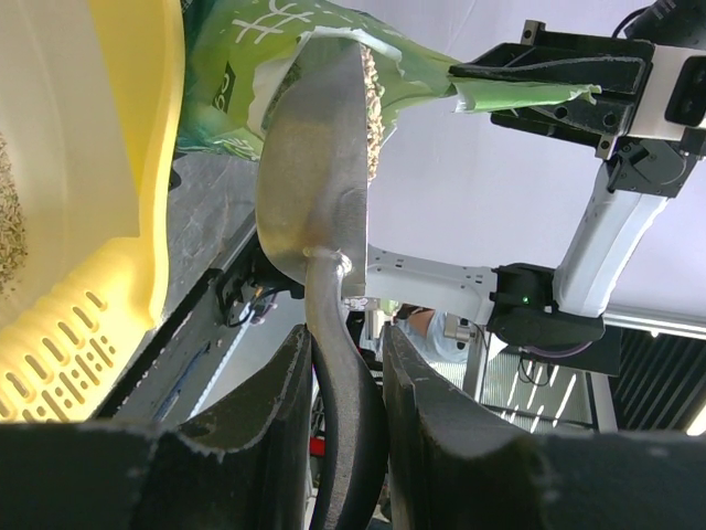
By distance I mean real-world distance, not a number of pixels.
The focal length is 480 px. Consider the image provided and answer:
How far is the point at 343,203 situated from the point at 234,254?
0.518 metres

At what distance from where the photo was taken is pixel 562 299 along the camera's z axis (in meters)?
0.566

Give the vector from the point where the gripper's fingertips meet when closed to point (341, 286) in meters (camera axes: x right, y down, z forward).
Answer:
(-0.002, -0.013, -0.010)

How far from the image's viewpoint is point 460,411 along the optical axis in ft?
0.259

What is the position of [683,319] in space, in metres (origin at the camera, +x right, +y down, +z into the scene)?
(0.639, 0.105, 0.910)

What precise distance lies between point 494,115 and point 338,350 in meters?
0.322

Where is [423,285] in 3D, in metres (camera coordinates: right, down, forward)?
(0.090, 0.026, 0.615)

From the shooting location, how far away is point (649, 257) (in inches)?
33.99

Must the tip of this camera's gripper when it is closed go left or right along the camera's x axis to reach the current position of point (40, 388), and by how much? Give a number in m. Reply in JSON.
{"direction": "left", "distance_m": 0.162}

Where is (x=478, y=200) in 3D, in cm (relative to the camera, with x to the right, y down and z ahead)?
(23.1, -11.9, 87.8)

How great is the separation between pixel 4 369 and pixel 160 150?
0.135 m

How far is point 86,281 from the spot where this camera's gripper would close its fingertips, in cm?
20.3

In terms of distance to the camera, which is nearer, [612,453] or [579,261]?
[612,453]

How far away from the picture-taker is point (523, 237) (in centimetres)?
90.1

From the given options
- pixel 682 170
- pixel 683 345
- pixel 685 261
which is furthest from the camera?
pixel 683 345

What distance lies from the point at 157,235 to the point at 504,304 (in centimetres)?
43.0

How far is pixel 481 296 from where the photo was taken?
59.7 centimetres

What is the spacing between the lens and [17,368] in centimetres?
23.7

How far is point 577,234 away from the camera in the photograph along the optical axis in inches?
21.25

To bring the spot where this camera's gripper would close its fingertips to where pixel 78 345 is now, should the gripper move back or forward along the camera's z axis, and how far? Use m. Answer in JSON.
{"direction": "forward", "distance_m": 0.120}

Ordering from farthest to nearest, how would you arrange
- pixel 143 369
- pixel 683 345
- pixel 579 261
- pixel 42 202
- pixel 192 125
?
pixel 683 345 > pixel 579 261 > pixel 143 369 > pixel 42 202 > pixel 192 125

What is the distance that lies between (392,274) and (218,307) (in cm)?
22.8

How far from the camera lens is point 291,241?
15.1 centimetres

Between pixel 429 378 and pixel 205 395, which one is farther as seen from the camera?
pixel 205 395

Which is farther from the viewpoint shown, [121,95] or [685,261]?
[685,261]

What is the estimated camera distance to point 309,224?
147mm
